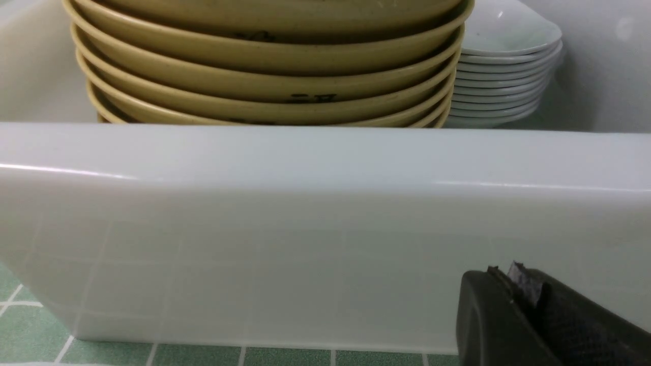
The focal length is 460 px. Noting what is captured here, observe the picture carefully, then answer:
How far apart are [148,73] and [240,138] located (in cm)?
8.2

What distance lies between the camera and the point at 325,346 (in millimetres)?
226

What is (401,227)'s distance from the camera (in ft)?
0.460

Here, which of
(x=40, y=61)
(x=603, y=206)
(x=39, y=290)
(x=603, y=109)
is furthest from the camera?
(x=603, y=109)

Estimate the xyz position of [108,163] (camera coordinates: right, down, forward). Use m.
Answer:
(-0.066, -0.008, 0.139)

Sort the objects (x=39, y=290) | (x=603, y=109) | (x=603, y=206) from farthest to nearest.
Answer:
(x=603, y=109) → (x=39, y=290) → (x=603, y=206)

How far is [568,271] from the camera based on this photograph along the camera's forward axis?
0.153 m

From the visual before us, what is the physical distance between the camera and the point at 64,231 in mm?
157

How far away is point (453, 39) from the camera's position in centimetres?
23.6

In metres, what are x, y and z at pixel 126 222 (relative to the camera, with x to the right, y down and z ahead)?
(-0.065, 0.011, 0.149)

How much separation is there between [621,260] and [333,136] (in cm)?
9.9

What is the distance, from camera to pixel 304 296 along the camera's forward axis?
0.604 feet

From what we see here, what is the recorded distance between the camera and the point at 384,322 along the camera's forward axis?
20.0 cm

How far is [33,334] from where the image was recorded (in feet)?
0.781

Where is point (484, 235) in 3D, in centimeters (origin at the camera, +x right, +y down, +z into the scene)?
(4.8, 1.4, 14.0)

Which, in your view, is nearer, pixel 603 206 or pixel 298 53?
pixel 603 206

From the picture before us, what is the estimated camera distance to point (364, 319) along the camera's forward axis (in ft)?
0.653

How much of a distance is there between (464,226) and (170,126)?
0.099m

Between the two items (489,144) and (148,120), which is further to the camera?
(148,120)

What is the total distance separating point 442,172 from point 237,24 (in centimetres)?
10.1

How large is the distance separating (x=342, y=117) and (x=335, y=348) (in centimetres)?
11.2

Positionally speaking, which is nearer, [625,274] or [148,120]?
[625,274]

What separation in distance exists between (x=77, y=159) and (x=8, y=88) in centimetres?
13.2
